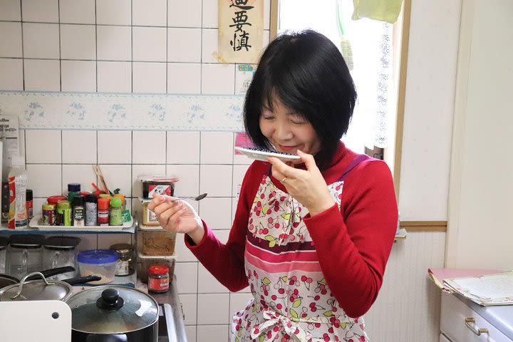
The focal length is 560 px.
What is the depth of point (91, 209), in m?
2.119
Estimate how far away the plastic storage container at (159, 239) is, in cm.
224.2
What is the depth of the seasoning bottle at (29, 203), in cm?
216.2
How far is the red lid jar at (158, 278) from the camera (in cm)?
211.5
